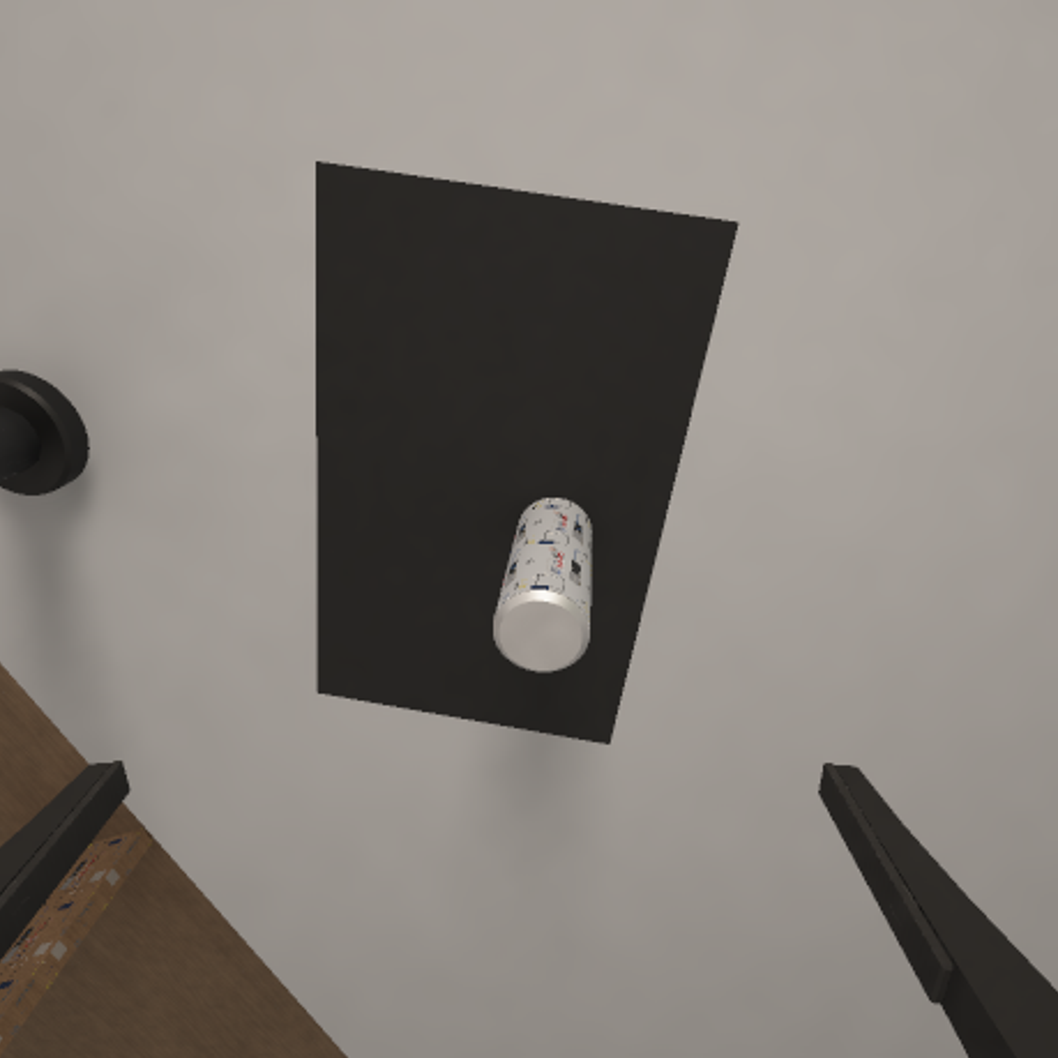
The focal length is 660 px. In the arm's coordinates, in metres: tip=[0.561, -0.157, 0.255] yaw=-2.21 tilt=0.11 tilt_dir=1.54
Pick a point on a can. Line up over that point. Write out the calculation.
Can: at (547, 588)
Where the gripper would land: (567, 349)
Error right in the picture: about -0.003 m
Error up in the picture: about -0.101 m
Picture right, in the arm's axes = (cos(yaw), sin(yaw)) = (cos(-2.21), sin(-2.21)) = (-0.597, -0.803)
Picture up, in the arm's axes = (-sin(yaw), cos(yaw)) = (0.803, -0.597)
Move = error right * picture right + error up * picture up = -0.003 * (-0.597, -0.803) + (-0.101) * (0.803, -0.597) = (-0.079, 0.063) m
Goal = tip + move = (0.561, -0.157) + (-0.079, 0.063) = (0.482, -0.094) m
Distance to move = sqrt((-0.079)^2 + 0.063^2) = 0.101 m
Lined up before the move (within 0.02 m)? 0.101 >= 0.02, so no
